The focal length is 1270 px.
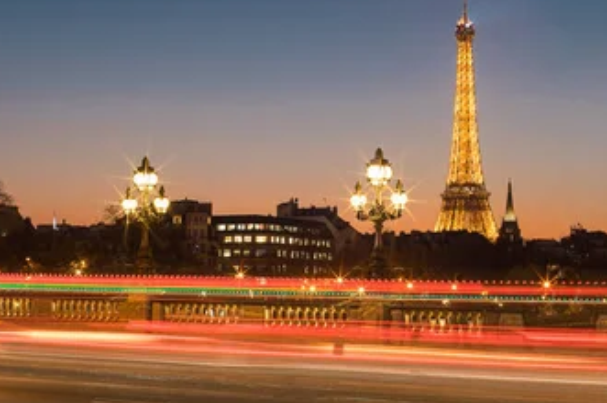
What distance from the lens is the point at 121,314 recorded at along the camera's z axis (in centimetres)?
3671

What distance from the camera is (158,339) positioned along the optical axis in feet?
101

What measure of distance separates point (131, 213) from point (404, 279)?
499 inches

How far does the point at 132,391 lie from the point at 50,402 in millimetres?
2026

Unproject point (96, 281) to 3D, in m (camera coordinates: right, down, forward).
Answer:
(-7.49, 2.89, 46.45)

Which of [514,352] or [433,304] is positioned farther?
[433,304]

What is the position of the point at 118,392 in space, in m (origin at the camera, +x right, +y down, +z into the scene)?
(-2.91, 3.01, 20.12)

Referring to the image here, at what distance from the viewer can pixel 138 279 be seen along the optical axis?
44.3m

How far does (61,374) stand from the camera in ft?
76.5

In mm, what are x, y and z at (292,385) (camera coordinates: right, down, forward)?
(-185, 3111, 21485)

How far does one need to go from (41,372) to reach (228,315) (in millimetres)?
12440

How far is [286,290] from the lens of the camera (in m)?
35.7

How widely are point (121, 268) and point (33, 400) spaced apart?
127 feet

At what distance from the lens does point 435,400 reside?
1909cm

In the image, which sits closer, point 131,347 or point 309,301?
point 131,347

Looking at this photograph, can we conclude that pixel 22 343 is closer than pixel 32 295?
Yes

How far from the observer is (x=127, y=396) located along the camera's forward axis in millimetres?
19519

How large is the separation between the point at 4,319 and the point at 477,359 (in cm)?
1741

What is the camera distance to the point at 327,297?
3604 centimetres

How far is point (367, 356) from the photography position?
2689 cm

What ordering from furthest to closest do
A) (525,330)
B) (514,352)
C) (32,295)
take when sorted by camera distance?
(32,295), (525,330), (514,352)

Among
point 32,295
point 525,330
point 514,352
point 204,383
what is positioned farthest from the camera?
point 32,295

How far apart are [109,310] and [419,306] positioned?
915 cm
